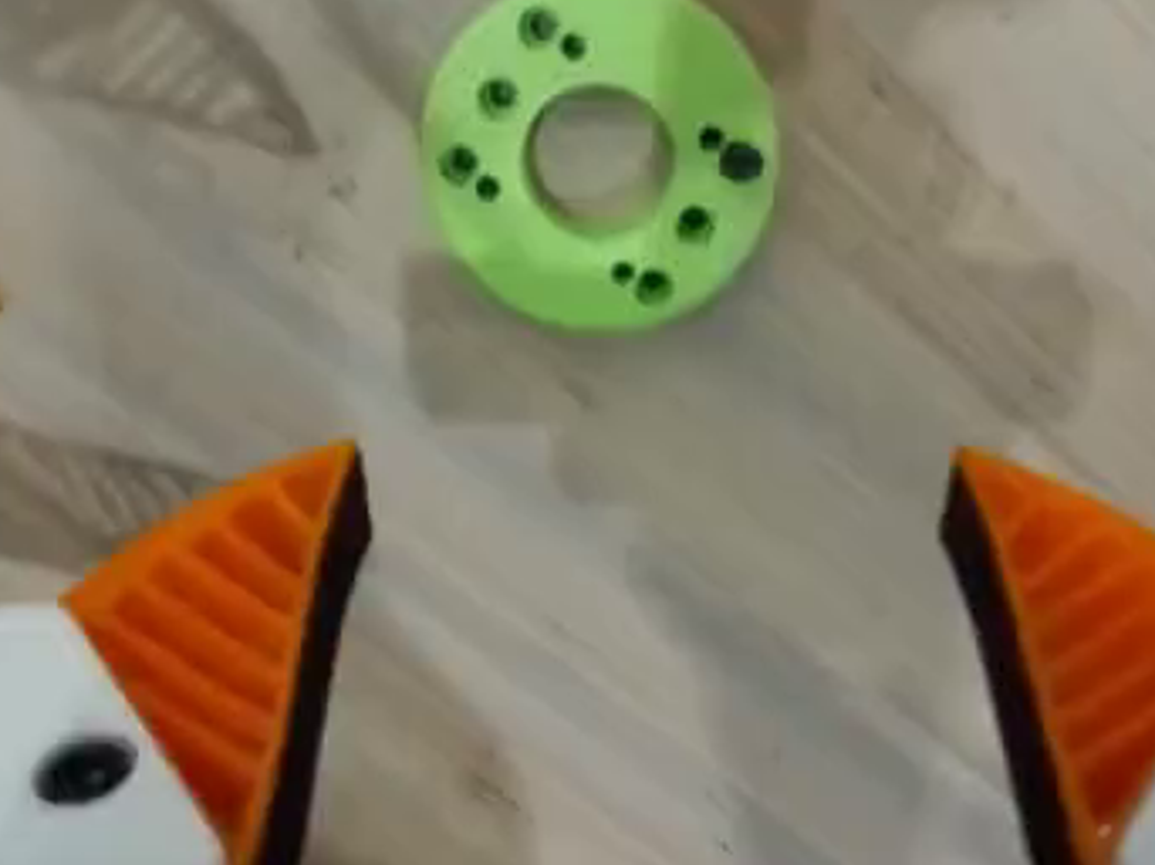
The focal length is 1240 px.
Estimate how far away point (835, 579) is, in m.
0.37
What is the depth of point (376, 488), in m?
0.36
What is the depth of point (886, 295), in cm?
33.6
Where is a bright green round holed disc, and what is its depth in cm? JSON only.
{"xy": [592, 32], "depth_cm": 29.2}
